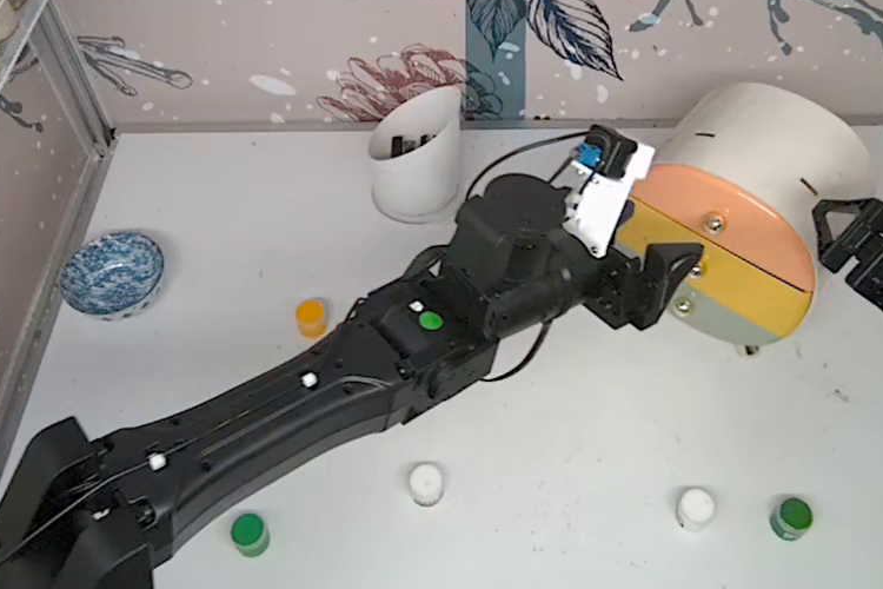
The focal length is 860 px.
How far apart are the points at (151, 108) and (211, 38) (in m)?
0.162
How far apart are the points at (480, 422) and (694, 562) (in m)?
0.255
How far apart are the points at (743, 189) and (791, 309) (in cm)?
13.5
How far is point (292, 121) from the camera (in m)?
1.264
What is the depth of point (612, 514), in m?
0.873
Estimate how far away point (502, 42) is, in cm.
119.2
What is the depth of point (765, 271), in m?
0.858
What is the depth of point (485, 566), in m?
0.846
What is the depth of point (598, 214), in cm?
63.0
